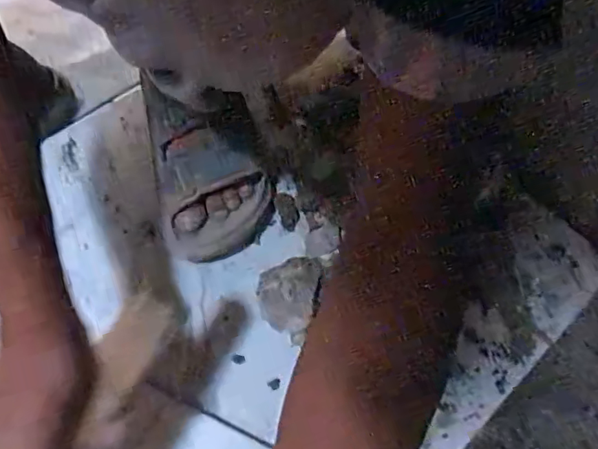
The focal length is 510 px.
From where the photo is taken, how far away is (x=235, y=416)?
42.3 cm

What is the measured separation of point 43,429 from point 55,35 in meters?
0.472

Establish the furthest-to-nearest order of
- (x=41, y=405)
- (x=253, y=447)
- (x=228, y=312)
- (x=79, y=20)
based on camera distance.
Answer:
(x=79, y=20)
(x=228, y=312)
(x=253, y=447)
(x=41, y=405)

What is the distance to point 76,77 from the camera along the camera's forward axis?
1.939 feet

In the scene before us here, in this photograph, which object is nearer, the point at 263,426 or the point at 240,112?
the point at 263,426

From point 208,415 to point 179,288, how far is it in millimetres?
118

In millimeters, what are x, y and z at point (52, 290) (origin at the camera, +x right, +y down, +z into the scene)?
(-153, 41, 315)

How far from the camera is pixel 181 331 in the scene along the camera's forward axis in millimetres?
453

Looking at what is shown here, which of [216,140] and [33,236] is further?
[216,140]

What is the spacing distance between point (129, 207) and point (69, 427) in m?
0.258

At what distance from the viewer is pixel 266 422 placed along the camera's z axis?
424 mm

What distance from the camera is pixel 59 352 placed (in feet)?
0.982

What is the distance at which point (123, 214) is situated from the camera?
50.5cm

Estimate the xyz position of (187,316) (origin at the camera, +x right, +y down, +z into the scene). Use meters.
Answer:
(-0.101, 0.084, 0.460)

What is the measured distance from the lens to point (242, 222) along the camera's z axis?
0.480m

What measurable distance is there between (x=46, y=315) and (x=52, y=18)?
42.7cm

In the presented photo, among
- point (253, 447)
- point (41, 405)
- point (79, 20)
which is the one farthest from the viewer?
point (79, 20)

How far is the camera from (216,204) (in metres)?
0.480

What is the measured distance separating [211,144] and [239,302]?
15.1cm

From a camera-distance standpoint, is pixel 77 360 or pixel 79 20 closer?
pixel 77 360

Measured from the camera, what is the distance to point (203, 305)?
467 mm

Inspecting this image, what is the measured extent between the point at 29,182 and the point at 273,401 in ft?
0.832

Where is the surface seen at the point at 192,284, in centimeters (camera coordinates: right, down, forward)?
(-9.9, 5.6, 47.2)
